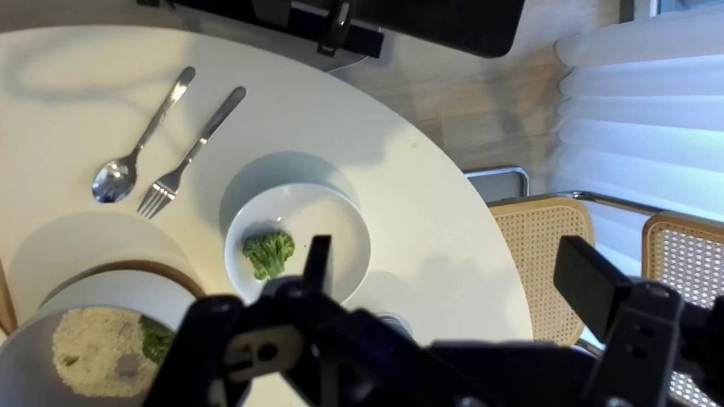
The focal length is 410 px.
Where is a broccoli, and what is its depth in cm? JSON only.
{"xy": [267, 249], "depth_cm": 52.7}
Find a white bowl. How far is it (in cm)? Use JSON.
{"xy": [305, 210], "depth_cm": 54.6}
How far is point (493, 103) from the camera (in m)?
1.481
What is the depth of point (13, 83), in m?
0.440
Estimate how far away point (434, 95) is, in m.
1.425
